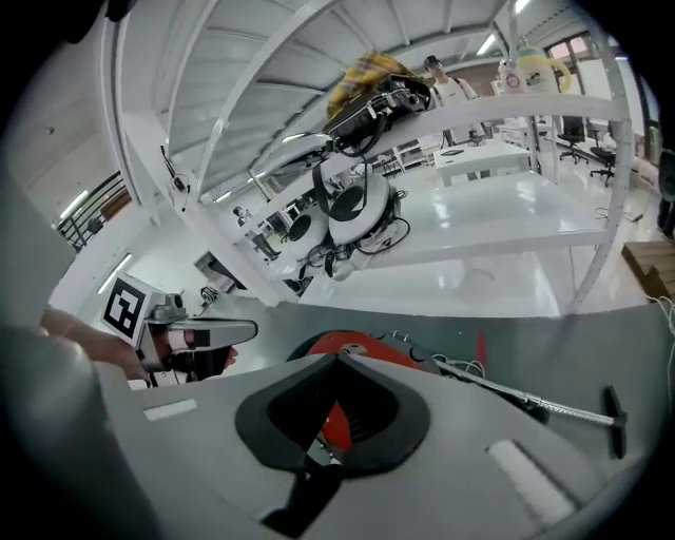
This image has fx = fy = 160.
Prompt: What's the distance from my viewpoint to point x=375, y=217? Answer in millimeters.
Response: In this image, the depth of point x=375, y=217 is roughly 570mm.

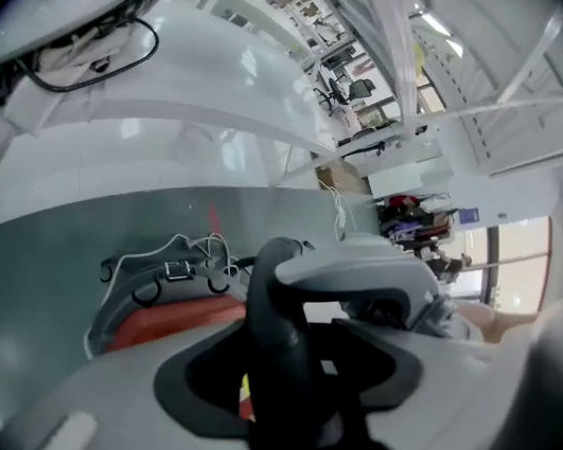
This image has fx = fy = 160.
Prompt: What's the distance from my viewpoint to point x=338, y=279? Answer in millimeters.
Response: In this image, the depth of point x=338, y=279 is roughly 71mm.

